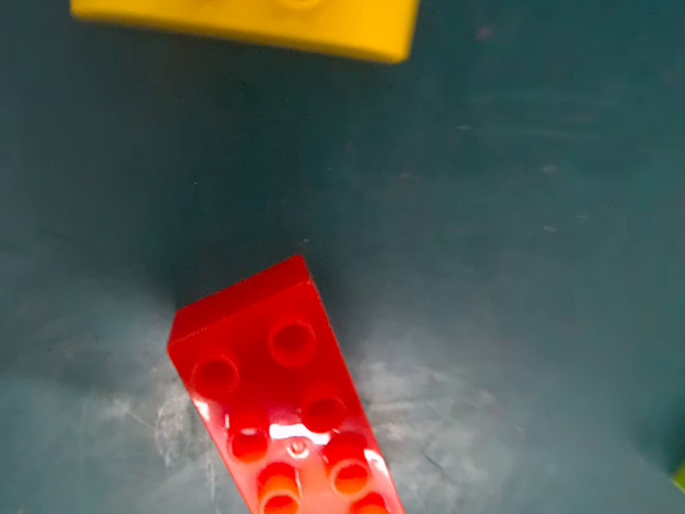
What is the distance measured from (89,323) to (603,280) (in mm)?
118

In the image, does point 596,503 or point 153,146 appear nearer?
point 153,146

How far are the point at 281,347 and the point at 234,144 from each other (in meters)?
0.040

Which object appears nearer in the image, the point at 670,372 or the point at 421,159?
the point at 421,159

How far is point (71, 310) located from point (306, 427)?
57 mm

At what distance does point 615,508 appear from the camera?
154 mm

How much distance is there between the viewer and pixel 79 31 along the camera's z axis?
9.9 centimetres

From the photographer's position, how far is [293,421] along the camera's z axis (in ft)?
0.343

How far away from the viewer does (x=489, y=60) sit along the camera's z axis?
116 millimetres

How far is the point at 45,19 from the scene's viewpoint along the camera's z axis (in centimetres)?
9.7

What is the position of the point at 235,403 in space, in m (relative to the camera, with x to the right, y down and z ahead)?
(-0.022, 0.027, 0.102)

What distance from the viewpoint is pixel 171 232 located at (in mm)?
111

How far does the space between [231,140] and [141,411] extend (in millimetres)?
63

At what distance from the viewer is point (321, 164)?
114 mm

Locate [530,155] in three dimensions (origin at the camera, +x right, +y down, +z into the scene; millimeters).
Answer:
(38, -19, 123)

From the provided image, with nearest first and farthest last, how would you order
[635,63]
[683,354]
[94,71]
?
[94,71]
[635,63]
[683,354]

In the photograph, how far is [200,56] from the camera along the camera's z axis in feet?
0.344

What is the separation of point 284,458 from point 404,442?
4.0cm

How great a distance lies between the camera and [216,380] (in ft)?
0.329

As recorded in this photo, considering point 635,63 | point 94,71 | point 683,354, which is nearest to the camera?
point 94,71

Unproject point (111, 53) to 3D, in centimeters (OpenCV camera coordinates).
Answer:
(-4.5, -3.6, 10.1)

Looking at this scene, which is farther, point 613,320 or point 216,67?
point 613,320

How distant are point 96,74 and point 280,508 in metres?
0.090
